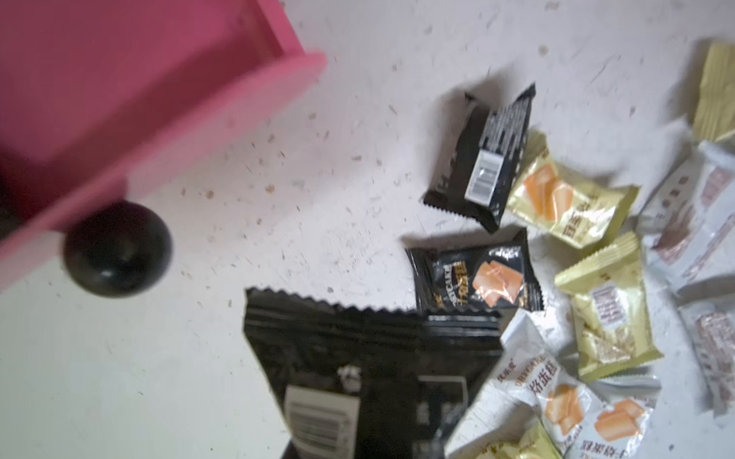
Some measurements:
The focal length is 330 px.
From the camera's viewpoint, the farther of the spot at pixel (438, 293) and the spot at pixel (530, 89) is the spot at pixel (438, 293).
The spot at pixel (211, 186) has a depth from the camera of 23.4cm.
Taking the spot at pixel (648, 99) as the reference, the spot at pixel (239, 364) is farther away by 4.7cm.
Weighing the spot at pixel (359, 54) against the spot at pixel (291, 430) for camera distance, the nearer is the spot at pixel (291, 430).
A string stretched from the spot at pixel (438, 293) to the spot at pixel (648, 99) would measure 17.2cm.
